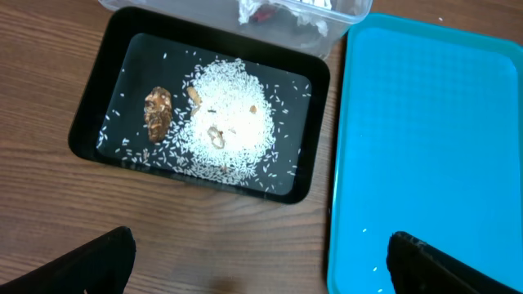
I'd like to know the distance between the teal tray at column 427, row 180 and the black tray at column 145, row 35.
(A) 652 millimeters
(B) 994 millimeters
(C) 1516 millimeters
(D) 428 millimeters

(D)

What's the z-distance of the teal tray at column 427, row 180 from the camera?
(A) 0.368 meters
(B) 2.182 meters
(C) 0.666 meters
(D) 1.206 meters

(A)

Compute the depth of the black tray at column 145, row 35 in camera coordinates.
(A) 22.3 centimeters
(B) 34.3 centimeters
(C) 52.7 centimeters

(B)

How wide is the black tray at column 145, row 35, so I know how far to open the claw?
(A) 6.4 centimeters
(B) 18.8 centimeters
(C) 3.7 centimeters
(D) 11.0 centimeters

(B)

